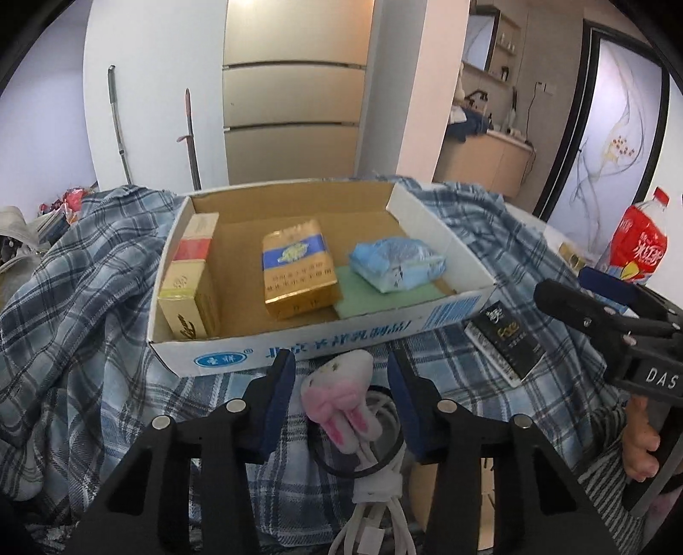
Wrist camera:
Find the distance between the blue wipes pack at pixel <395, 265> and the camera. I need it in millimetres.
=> 194mm.
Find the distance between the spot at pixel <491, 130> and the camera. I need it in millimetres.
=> 1062mm.
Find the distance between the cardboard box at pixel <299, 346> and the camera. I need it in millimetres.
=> 143mm.
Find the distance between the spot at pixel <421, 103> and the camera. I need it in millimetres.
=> 920mm.
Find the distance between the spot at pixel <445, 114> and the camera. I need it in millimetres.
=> 977mm.
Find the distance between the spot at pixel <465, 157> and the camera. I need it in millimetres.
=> 1160mm.
